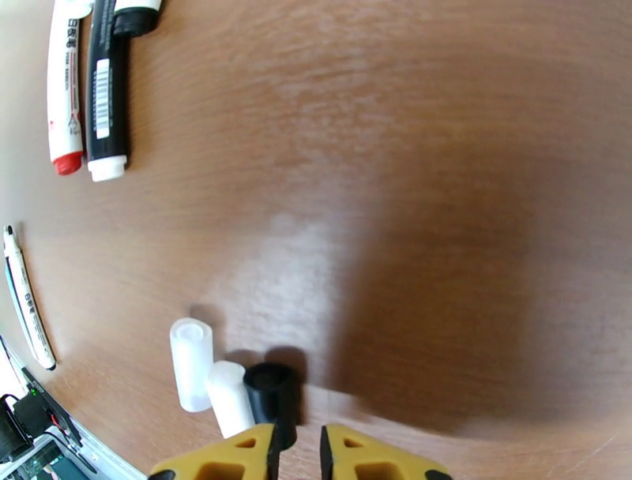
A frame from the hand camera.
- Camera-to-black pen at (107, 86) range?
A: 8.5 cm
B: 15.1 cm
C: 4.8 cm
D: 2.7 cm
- A
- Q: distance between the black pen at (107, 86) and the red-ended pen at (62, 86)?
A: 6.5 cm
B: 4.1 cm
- B
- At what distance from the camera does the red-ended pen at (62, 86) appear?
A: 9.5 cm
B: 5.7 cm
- A
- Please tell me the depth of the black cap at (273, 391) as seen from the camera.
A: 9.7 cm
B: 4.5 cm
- A
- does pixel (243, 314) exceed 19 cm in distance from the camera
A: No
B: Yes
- A
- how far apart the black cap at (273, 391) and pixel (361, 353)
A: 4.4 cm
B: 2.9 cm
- B
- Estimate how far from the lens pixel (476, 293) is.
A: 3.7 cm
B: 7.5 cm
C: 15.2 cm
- B
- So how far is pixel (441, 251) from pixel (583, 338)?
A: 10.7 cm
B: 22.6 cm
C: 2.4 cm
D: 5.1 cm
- D
